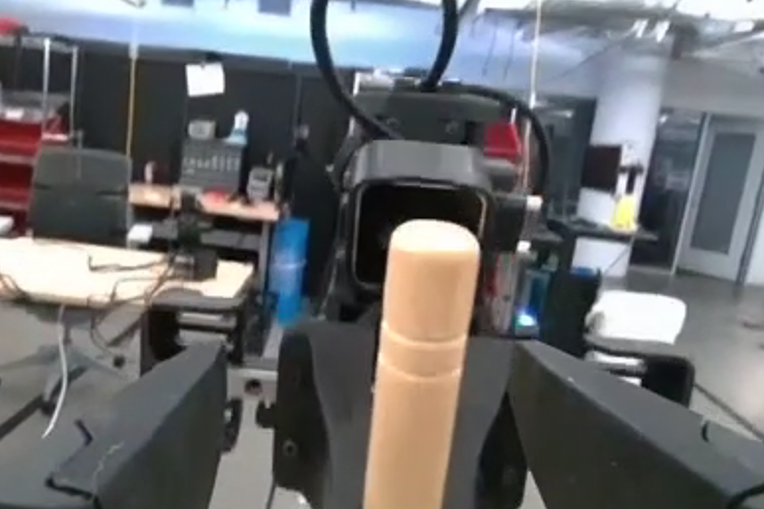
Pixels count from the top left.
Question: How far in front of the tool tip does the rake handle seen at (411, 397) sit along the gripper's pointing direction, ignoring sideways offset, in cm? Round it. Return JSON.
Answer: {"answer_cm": 1}

